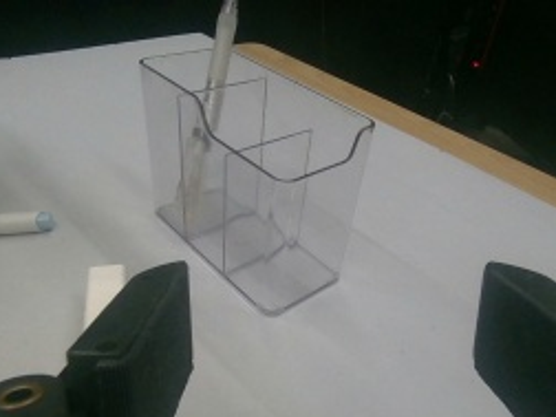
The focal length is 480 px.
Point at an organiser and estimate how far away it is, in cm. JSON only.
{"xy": [257, 168], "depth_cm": 21.6}
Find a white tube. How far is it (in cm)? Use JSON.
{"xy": [34, 221], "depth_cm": 29.5}
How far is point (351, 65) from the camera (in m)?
1.602
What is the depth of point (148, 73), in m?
0.258
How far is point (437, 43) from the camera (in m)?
1.787
